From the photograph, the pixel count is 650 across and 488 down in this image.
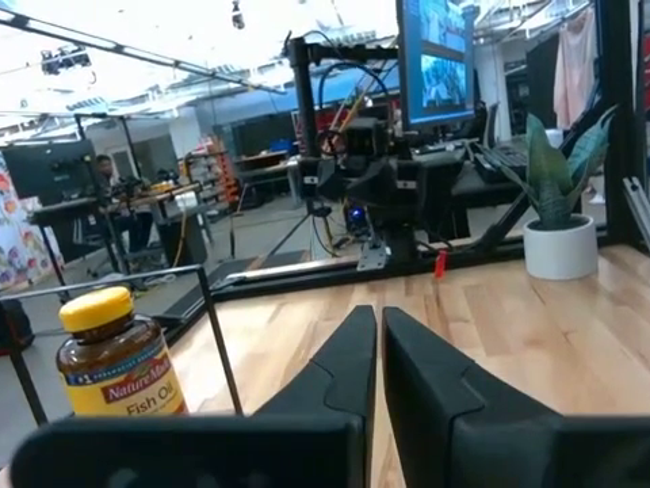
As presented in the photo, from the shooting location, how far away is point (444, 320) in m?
0.49

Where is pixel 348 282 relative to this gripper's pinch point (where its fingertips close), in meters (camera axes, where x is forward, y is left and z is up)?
(0.569, -0.023, -0.040)

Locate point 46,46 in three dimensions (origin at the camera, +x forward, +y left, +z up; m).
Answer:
(4.471, 2.800, 1.983)

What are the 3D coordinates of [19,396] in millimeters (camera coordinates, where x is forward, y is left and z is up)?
(2546, 1759, -878)

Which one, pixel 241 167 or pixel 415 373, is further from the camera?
pixel 241 167

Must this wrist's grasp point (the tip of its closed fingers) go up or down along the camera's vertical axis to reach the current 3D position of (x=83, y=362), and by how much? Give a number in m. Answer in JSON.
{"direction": "down", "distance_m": 0.058}

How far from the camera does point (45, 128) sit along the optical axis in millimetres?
4612

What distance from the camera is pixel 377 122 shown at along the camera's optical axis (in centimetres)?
59.8

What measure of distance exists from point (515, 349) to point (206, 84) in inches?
195.39

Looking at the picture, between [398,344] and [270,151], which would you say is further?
[270,151]

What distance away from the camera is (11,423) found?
2278mm

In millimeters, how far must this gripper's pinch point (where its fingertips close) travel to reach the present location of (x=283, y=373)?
390

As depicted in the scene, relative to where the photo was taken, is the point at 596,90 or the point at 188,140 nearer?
the point at 596,90

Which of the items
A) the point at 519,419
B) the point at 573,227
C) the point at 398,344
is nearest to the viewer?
the point at 519,419

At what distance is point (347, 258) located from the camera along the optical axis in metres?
0.76

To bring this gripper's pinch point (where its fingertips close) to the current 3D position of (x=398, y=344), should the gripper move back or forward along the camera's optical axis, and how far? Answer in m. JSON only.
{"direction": "back", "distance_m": 0.026}

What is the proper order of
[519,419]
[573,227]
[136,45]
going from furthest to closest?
[136,45] > [573,227] > [519,419]

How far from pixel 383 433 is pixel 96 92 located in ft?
17.19

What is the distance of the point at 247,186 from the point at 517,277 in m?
4.53

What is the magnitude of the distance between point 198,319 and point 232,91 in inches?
178.99

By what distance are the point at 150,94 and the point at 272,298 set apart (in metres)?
4.73

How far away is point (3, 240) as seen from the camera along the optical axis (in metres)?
4.12

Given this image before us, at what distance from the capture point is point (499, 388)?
0.211 feet

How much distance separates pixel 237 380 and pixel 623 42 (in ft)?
2.18

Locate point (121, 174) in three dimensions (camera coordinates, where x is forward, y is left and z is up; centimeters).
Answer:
(469.7, 215.7, 73.8)

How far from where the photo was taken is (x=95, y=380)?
292 millimetres

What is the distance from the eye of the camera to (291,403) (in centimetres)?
6.1
